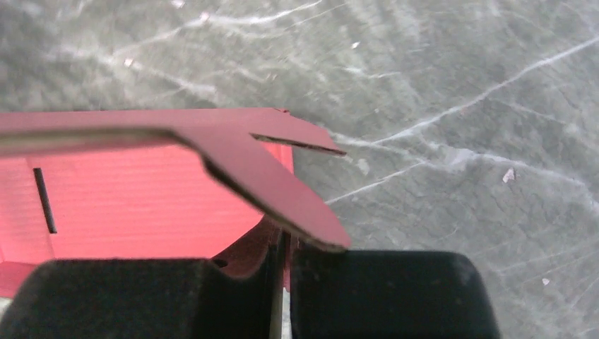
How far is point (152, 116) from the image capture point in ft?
0.49

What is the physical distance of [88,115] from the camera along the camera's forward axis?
0.15 metres

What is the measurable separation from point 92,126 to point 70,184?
33mm

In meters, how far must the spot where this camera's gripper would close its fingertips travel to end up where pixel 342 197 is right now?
0.03

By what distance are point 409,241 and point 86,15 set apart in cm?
20.1

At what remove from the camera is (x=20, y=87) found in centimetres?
14.5

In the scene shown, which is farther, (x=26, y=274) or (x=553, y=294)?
(x=553, y=294)

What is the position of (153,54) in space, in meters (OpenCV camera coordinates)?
(-0.073, -0.055, 0.147)

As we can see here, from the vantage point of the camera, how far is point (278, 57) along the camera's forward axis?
152 millimetres

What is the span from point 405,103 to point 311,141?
0.177ft

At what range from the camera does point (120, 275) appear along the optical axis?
3.3 centimetres

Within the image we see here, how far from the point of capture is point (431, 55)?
15.8 cm

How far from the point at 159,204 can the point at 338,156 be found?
0.317 feet

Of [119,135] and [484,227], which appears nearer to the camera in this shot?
[119,135]

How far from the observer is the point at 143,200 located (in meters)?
0.16

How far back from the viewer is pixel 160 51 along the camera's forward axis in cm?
14.7

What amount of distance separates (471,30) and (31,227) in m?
0.25

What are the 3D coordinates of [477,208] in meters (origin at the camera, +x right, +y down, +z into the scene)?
(0.100, 0.024, 0.177)

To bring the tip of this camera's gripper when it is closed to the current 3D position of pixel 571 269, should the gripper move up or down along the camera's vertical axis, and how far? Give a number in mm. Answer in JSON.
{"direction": "down", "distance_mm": 45}

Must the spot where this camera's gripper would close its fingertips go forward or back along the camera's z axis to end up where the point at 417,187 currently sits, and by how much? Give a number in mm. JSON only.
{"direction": "forward", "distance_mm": 22}

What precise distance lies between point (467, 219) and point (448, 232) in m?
0.01

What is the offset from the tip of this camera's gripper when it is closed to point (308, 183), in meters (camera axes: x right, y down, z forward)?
(0.008, -0.010, 0.016)

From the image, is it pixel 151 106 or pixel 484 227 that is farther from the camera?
pixel 484 227

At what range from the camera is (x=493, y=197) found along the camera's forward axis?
177 mm

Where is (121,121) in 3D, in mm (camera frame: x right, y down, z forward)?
(-90, -23, 150)
